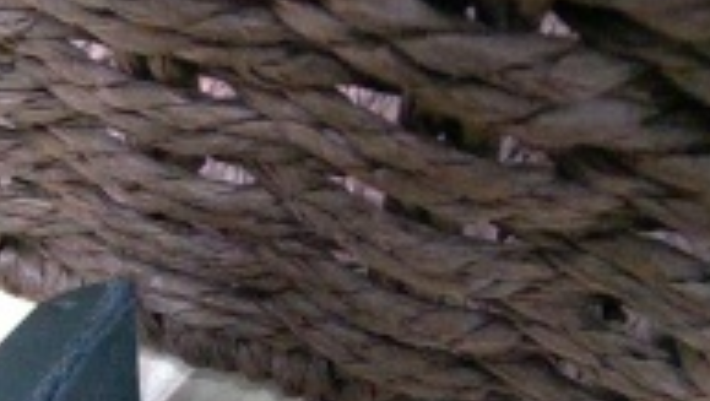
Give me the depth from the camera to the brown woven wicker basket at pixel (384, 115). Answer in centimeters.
The distance from the camera to the brown woven wicker basket at pixel (384, 115) is 6.3 cm.

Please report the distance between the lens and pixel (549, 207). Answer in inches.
The camera is separated from pixel (549, 207) by 2.4 in.

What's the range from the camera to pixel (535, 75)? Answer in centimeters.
The depth of pixel (535, 75) is 5.2 cm.

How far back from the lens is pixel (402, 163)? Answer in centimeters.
In this image, the depth of pixel (402, 163) is roughly 6.4 cm.

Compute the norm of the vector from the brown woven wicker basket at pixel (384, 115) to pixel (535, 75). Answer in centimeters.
A string stretched from the brown woven wicker basket at pixel (384, 115) to pixel (535, 75) would measure 1.4 cm.

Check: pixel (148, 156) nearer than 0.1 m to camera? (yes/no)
yes

